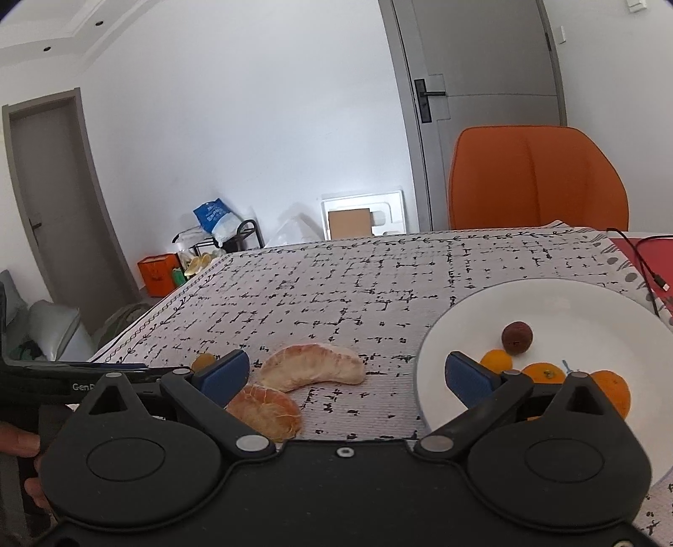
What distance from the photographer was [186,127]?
5.616 ft

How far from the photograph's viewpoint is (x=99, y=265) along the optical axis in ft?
6.566

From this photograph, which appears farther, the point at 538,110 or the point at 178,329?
the point at 538,110

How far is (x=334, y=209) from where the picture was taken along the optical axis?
1.723 meters

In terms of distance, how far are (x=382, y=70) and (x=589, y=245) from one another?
4.687 ft

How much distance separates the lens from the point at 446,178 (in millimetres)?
1495

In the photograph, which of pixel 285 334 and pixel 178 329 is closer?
pixel 285 334

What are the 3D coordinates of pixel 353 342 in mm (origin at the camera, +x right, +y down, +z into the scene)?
(7, 57, 275)

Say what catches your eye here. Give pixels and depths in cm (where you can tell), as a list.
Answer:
- dark round fruit (516, 337): 20.2 cm
- larger segment (313, 364): 24.1 cm
- white plate (568, 300): 21.2 cm
- orange chair (536, 176): 61.0 cm
- black cable (658, 278)

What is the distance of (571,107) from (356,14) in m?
1.176

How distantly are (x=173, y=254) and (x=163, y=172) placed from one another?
61.4 cm

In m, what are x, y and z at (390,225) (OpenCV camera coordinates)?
(0.244, -0.284, 1.683)

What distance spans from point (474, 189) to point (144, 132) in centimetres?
228.4

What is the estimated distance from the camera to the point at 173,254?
2067 millimetres

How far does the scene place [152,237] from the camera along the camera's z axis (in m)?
2.213

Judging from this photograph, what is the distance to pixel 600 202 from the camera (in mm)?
531

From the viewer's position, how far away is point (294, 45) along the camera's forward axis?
4.421 ft

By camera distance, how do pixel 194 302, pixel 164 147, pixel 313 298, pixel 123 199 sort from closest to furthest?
pixel 313 298 → pixel 194 302 → pixel 164 147 → pixel 123 199
